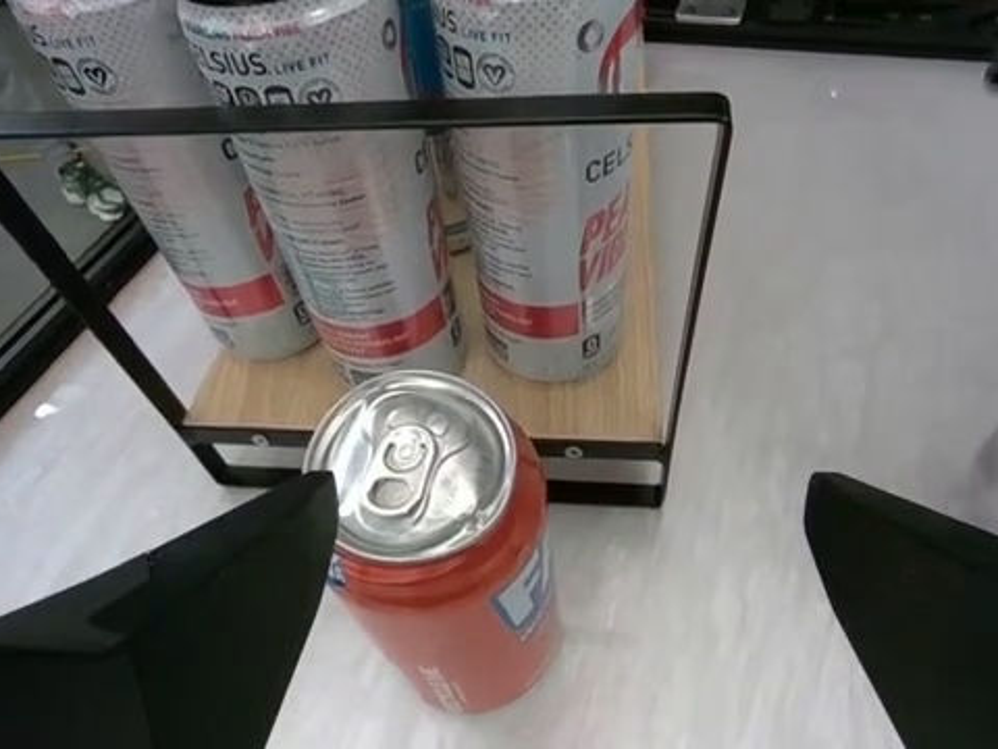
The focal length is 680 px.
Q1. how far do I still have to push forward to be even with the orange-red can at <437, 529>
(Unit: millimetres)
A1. roughly 35 millimetres

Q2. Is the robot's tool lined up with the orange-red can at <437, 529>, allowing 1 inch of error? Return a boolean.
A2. false

